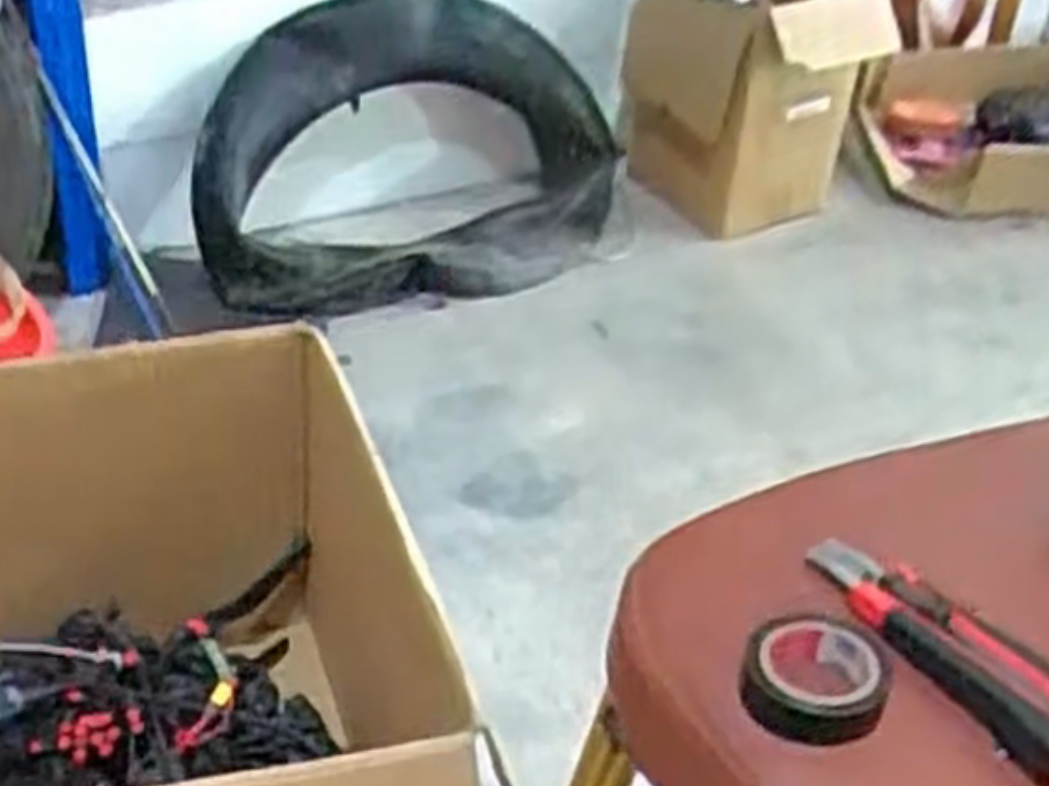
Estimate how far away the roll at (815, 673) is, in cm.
55.1
